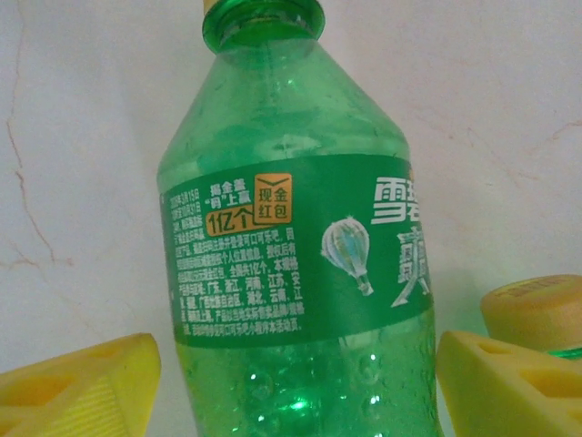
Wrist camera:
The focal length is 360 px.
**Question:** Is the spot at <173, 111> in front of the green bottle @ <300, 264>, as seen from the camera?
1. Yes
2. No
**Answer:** 2. No

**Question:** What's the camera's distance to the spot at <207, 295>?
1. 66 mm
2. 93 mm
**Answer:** 1. 66 mm

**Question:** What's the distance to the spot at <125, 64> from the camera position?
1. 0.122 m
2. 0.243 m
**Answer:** 1. 0.122 m

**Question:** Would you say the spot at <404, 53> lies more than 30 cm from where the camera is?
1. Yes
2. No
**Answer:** 2. No

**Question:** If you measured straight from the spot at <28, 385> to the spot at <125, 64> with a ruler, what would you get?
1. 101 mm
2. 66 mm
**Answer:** 1. 101 mm

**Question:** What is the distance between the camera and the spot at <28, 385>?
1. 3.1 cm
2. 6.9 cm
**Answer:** 2. 6.9 cm

